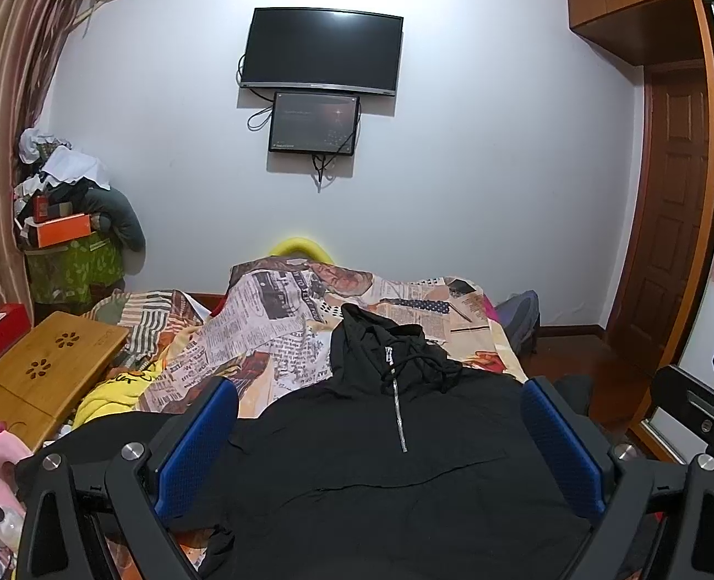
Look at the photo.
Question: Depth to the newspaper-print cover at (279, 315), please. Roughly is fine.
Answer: About 77 centimetres

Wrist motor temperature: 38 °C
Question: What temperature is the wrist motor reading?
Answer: The wrist motor is reading 38 °C.

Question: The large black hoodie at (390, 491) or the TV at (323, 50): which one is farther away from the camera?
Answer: The TV

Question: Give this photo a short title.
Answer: Black jacket laid out on a bed

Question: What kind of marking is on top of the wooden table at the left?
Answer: Dark paw-like or flower-like shapes

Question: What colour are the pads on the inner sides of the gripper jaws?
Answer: The pads are blue.

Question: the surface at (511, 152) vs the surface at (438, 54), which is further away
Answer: The surface at (511, 152)

